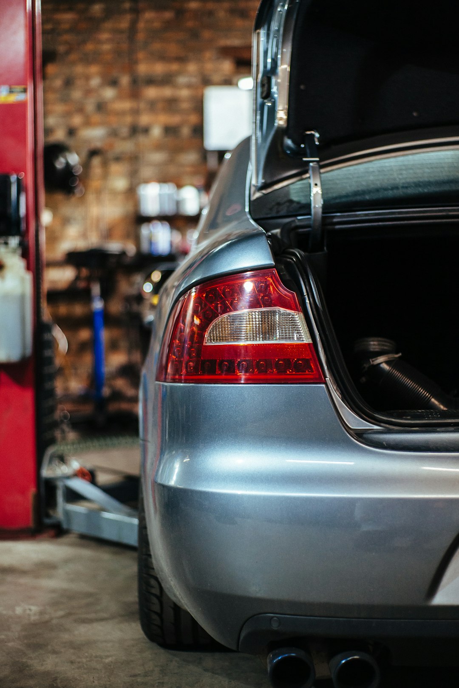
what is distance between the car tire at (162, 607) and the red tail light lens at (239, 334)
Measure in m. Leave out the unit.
0.78
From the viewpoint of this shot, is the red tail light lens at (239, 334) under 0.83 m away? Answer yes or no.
no
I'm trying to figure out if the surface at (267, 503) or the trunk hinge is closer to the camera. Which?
surface at (267, 503)
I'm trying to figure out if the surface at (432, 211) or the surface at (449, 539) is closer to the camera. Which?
surface at (449, 539)
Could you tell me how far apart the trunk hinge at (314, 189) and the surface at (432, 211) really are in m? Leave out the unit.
0.27
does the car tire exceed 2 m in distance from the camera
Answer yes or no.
yes
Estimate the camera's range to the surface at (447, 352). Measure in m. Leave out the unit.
2.82
